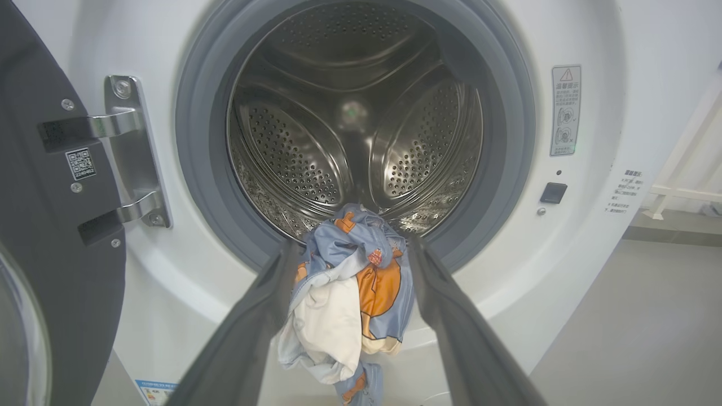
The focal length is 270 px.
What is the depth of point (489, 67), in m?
0.22
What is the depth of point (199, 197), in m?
0.26
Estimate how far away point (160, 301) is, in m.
0.30
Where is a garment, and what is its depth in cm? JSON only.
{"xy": [354, 246], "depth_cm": 31.6}
